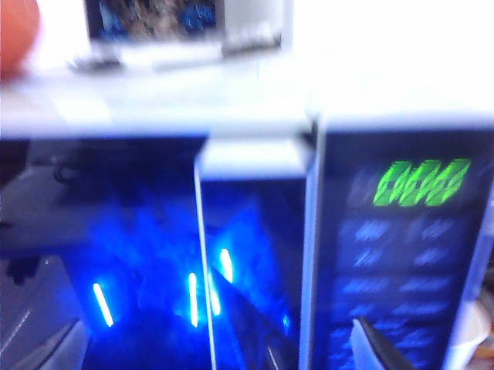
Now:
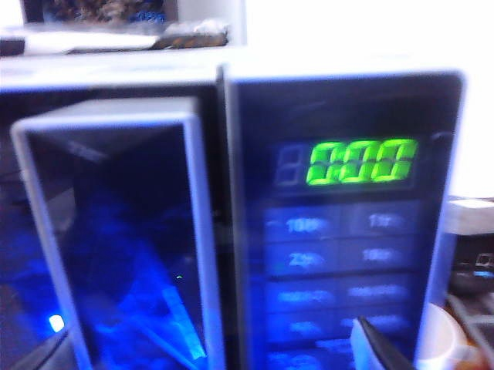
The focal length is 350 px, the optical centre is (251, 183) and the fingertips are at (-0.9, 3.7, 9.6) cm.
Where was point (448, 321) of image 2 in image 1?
[476, 315]
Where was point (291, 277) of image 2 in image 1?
[355, 273]
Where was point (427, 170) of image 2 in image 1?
[471, 198]
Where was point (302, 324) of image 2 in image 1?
[361, 307]
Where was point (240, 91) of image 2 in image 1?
[330, 139]
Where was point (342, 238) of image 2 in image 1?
[398, 245]
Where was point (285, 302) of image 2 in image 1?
[349, 291]
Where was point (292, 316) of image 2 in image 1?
[353, 302]
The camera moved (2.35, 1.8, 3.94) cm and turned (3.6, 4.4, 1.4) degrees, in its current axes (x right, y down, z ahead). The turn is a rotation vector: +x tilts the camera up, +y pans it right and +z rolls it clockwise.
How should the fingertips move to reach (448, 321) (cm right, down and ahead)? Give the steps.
In image 1: (476, 315)
Lens distortion: small
Corrected for the turn = (476, 315) rotated by (-3.6, -4.4, -1.4) degrees = (448, 329)
Parallax in y = 329 − 321 = 8 px, too small to triangulate
Estimated depth ≈ 26.3 cm
Right of the camera = (x − centre x) × depth / focal length = (448 − 251) × 26.3 / 350 = 14.8 cm
Down from the camera = (y − centre y) × depth / focal length = (321 − 183) × 26.3 / 350 = 10.4 cm
Offset = (right, down, depth) − fingertips = (14.8, 10.4, 26.3) − (-0.9, 3.7, 9.6) = (15.7, 6.7, 16.7) cm
Between the fingers? no
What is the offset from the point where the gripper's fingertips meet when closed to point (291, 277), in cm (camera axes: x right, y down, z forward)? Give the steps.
In image 1: (355, 273)
Lens distortion: small
Corrected for the turn = (355, 273) rotated by (-3.6, -4.4, -1.4) degrees = (330, 293)
Parallax in x = 330 − 291 = 39 px
Pixels from centre = 330 − 251 = 79 px
Depth = (focal length × move right − pixels from centre × move ahead) / parallax = (350 × 2.35 − 79 × 3.94) / 39 = (822.5 − 311.26) / 39 = 511.24 / 39 = 13.1 cm
Right of the camera = (x − centre x) × depth / focal length = (291 − 251) × 13.1 / 350 = 1.5 cm
Down from the camera = (y − centre y) × depth / focal length = (277 − 183) × 13.1 / 350 = 3.5 cm
Offset = (right, down, depth) − fingertips = (1.5, 3.5, 13.1) − (-0.9, 3.7, 9.6) = (2.4, -0.2, 3.5) cm
Between the fingers? no
